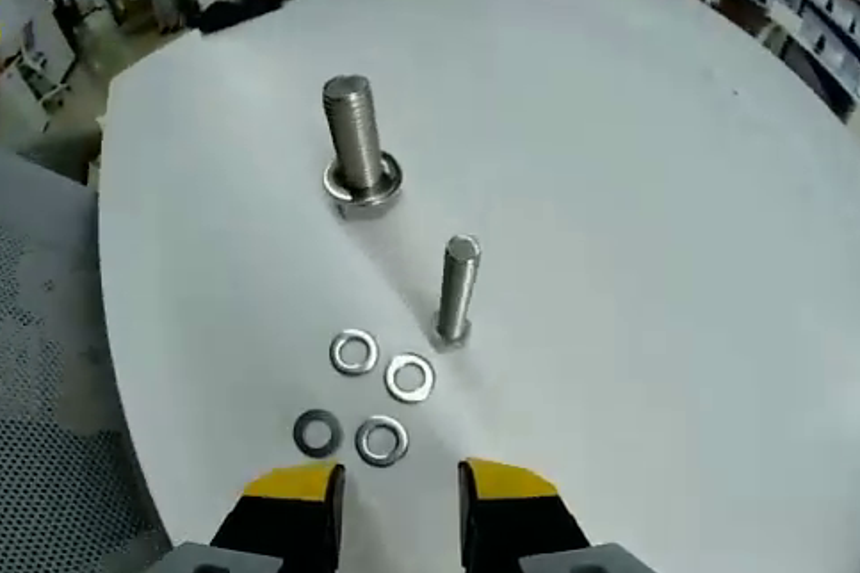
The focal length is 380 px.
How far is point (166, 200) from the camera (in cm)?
20.2
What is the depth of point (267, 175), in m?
0.20
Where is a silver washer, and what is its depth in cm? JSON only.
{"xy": [403, 360], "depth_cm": 14.4}
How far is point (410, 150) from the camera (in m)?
0.20
